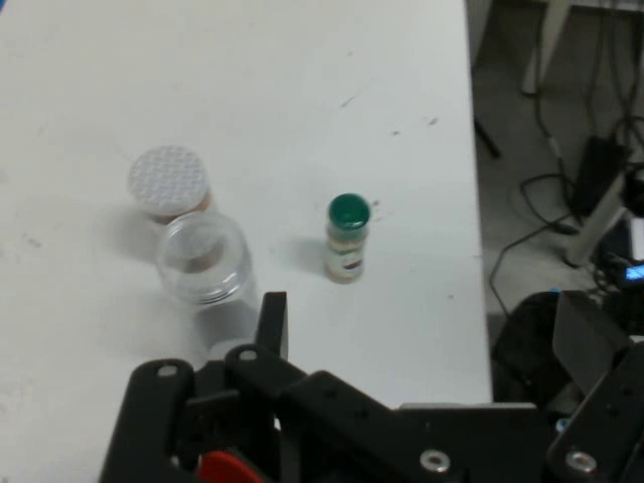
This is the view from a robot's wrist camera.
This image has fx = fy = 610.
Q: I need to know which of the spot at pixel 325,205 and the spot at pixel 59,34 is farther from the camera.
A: the spot at pixel 59,34
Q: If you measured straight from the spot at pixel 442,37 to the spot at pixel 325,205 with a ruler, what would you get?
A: approximately 29cm
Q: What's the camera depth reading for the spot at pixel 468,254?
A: approximately 61cm
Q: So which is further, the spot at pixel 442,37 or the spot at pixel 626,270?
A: the spot at pixel 626,270
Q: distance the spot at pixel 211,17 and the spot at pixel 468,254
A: approximately 44cm
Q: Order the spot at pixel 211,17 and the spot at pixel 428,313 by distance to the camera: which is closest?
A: the spot at pixel 428,313
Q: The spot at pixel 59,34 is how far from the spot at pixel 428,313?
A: approximately 56cm
